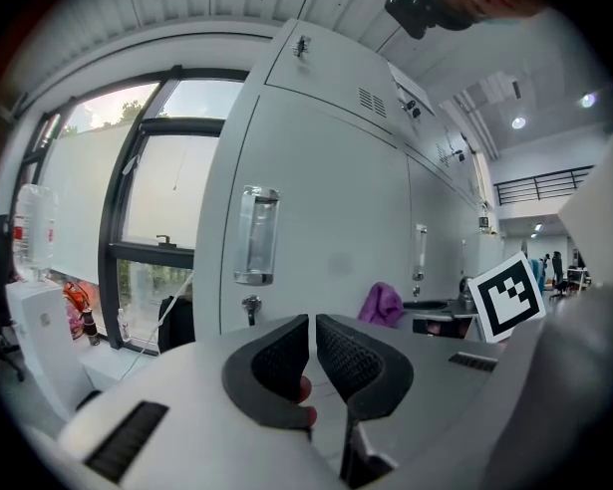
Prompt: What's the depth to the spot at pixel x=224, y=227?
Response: The depth of the spot at pixel x=224, y=227 is 14.7 cm.

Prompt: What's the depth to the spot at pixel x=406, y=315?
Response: The depth of the spot at pixel x=406, y=315 is 15.4 cm.

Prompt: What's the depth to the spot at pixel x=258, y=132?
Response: The depth of the spot at pixel x=258, y=132 is 15.7 cm.

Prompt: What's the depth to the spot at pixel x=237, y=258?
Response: The depth of the spot at pixel x=237, y=258 is 15.2 cm.

